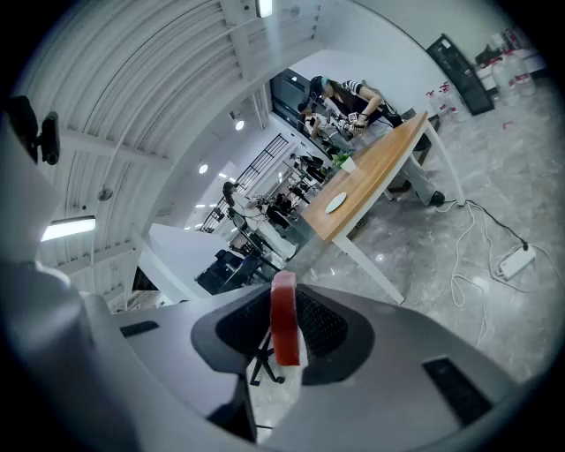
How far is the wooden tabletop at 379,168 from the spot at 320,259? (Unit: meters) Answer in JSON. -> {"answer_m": 1.81}
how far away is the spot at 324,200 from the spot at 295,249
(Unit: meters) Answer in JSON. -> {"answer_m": 1.50}
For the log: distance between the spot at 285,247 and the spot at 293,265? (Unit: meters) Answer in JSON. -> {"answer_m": 0.35}
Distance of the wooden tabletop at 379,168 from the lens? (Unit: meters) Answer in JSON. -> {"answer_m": 0.59}
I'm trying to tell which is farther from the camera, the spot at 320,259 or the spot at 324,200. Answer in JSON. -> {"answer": "spot at 320,259"}
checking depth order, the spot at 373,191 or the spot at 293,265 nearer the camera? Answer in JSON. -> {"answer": "spot at 373,191"}
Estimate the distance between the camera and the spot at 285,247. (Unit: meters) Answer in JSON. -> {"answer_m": 2.34}
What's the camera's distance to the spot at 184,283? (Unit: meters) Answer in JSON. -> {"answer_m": 2.06}
